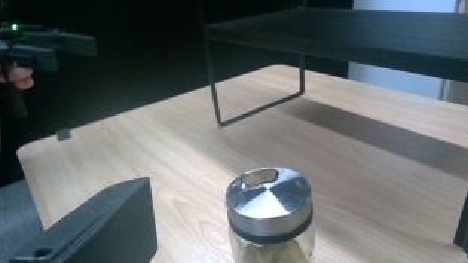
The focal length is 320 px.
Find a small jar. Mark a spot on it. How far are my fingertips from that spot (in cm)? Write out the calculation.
Where the fingertips would meet: pixel (306, 185), depth ~ 11.2 cm
Small jar: pixel (268, 193), depth ~ 25.4 cm
Forward = object depth - fingertip depth = 25.4 - 11.2 = 14.2 cm
Right of the fingertips ~ -1.8 cm
Down from the fingertips ~ 1.5 cm
Distance = sqrt(forward**2 + right**2 + down**2) = sqrt(14.2**2 + (-1.8)**2 + 1.5**2) = 14.4 cm
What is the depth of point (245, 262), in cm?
25.3
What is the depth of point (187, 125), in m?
0.707
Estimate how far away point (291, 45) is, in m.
0.433
